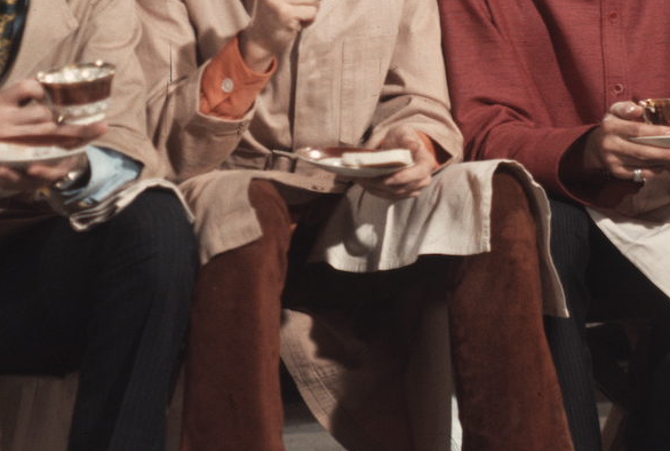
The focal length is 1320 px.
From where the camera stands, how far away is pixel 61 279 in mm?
2233

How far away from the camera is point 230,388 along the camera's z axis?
214cm

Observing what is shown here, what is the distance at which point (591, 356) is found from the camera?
2.68m

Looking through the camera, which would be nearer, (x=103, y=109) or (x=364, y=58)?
(x=103, y=109)

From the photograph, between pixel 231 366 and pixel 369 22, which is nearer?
pixel 231 366

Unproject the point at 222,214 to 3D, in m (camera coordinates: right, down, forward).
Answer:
(-0.18, -0.02, 2.19)

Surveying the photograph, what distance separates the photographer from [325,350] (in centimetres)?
244

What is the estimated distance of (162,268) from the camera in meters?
2.12

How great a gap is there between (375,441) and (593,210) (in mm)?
590

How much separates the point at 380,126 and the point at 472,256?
369 millimetres

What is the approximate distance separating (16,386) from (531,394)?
0.88 meters

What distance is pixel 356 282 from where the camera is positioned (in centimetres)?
246

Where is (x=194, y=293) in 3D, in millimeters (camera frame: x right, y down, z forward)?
(-227, 110, 2179)

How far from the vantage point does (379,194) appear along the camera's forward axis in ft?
7.49

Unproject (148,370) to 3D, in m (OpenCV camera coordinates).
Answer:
(-0.29, 0.23, 2.13)

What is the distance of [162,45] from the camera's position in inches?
96.4

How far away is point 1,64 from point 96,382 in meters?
0.58

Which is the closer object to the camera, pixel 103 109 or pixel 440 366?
pixel 103 109

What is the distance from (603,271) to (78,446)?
1.03m

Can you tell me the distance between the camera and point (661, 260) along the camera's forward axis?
7.90 ft

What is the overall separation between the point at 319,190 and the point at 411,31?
0.41m
